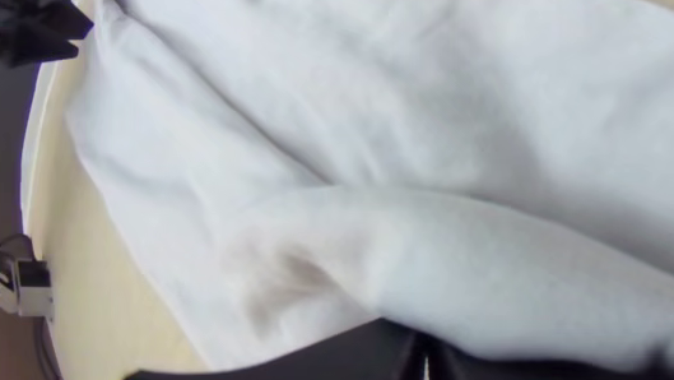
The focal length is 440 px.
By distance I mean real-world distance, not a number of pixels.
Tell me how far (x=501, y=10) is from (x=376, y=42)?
3.7 centimetres

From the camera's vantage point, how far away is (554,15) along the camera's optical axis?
9.4 centimetres

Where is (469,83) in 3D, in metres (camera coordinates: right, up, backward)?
(0.033, 0.027, -0.106)

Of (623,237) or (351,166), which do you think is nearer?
(623,237)

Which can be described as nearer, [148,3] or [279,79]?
[279,79]

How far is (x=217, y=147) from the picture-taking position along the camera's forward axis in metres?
0.18

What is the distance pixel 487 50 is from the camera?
0.340 ft

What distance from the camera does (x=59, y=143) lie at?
21.87 inches

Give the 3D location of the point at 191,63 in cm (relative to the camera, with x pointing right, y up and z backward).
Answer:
(-7.7, 6.4, -21.2)

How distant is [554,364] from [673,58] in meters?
0.08

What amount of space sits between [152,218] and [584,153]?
217 mm

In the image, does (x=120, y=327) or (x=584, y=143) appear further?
(x=120, y=327)

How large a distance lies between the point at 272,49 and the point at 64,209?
1.540 ft

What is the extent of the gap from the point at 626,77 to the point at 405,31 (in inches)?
2.38

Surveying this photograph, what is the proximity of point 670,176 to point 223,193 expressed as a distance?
0.15 metres

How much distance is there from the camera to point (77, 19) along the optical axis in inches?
17.02

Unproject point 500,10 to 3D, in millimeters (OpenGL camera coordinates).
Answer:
(41, 48, -102)

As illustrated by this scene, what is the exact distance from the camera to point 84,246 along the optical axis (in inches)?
15.47

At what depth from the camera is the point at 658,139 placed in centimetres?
7.7

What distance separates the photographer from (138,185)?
0.25 meters

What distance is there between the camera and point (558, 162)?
0.09 meters

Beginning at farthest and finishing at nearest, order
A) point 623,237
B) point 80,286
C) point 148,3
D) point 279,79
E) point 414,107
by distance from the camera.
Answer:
point 80,286
point 148,3
point 279,79
point 414,107
point 623,237

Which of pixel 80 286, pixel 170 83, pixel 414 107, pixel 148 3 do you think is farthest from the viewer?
pixel 80 286
